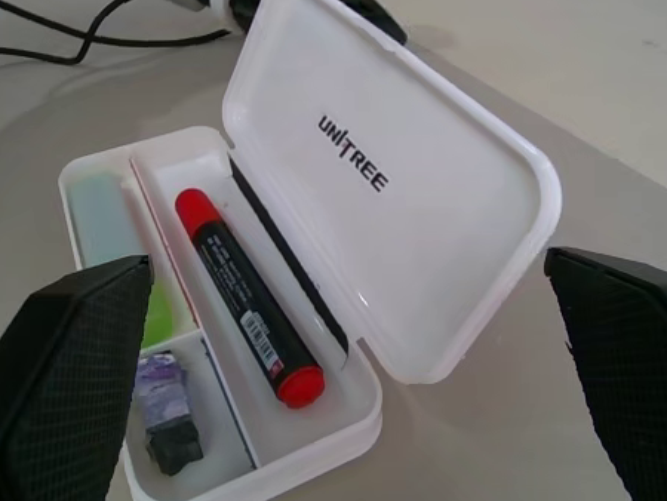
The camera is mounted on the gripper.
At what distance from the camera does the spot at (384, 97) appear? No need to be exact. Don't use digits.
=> two hundred fourteen millimetres
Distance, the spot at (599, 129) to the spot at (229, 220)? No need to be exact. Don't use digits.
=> two hundred twenty-one millimetres
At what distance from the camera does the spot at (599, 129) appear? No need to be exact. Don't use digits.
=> three hundred forty-two millimetres
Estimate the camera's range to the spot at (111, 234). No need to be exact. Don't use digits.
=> two hundred sixty-one millimetres
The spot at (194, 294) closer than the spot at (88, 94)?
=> yep
